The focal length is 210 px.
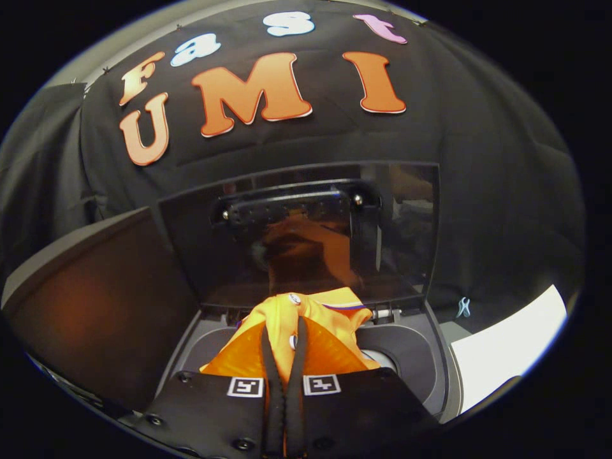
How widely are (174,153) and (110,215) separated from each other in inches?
21.26

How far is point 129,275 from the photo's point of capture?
0.209m

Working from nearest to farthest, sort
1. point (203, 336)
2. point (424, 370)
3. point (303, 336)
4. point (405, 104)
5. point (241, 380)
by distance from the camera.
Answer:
point (241, 380), point (303, 336), point (424, 370), point (203, 336), point (405, 104)

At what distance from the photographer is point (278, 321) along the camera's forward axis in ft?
0.400

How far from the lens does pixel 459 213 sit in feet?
2.141

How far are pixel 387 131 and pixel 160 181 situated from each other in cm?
84.5

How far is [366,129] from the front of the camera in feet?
1.819

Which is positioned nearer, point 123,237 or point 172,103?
point 123,237

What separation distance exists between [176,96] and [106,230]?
2.276 feet

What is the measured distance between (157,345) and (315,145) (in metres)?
0.669

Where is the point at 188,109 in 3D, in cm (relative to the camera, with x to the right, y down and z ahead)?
(-39.4, -49.7, 53.0)

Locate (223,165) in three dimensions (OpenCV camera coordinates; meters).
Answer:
(-0.264, -0.245, 0.617)

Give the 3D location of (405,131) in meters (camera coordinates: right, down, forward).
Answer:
(0.330, -0.362, 0.549)

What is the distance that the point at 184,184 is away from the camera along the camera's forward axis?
0.658 metres

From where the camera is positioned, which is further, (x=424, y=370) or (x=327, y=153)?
(x=327, y=153)

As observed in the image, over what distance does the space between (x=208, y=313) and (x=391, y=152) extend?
67.9 centimetres

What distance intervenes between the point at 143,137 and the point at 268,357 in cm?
95.5

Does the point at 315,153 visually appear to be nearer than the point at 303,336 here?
No

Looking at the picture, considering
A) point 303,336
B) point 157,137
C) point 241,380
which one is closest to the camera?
point 241,380

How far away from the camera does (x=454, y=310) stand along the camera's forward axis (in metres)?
0.870

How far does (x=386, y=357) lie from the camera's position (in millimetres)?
233

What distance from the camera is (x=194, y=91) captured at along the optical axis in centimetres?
50.0

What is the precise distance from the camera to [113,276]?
0.587 ft
